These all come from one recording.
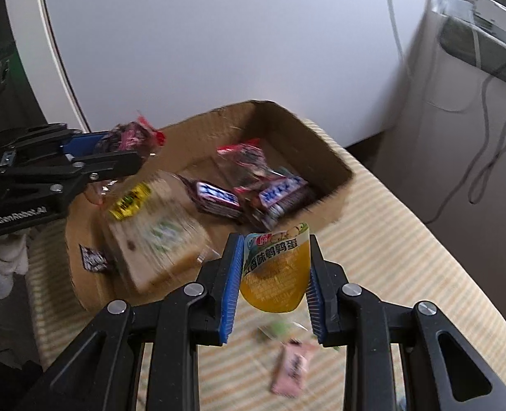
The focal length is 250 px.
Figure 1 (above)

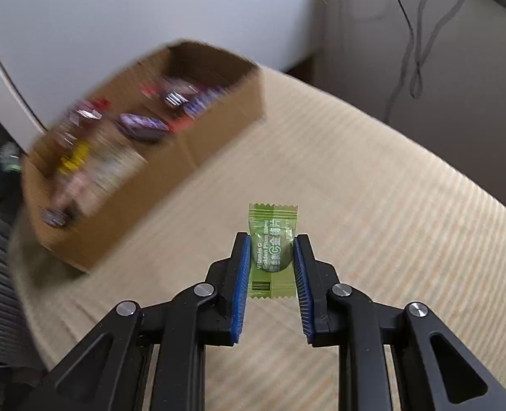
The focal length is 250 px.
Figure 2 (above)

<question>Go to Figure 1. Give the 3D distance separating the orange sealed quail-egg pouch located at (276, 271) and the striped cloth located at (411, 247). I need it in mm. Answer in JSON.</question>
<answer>{"answer_mm": 200}</answer>
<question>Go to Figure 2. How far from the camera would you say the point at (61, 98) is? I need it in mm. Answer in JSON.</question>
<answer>{"answer_mm": 258}</answer>
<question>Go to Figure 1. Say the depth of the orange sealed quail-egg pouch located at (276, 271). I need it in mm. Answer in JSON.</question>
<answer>{"answer_mm": 100}</answer>
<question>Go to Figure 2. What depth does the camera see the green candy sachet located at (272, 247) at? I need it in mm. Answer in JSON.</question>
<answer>{"answer_mm": 120}</answer>
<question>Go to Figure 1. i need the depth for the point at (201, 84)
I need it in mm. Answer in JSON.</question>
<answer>{"answer_mm": 278}</answer>
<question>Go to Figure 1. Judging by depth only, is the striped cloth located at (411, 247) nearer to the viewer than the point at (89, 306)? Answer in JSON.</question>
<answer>{"answer": false}</answer>
